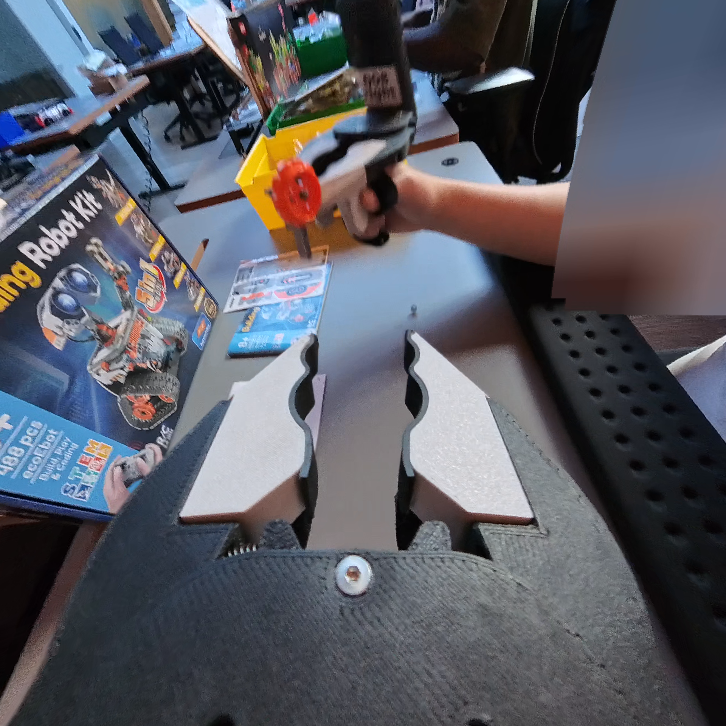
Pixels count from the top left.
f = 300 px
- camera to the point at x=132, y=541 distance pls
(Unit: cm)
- 5.9 cm
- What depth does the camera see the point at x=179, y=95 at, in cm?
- 346.7 cm
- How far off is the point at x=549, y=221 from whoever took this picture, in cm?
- 31.8 cm
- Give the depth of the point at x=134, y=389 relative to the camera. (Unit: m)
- 0.318 m
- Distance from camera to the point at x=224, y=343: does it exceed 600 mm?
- no
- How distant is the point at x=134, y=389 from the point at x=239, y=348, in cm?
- 13.2 cm
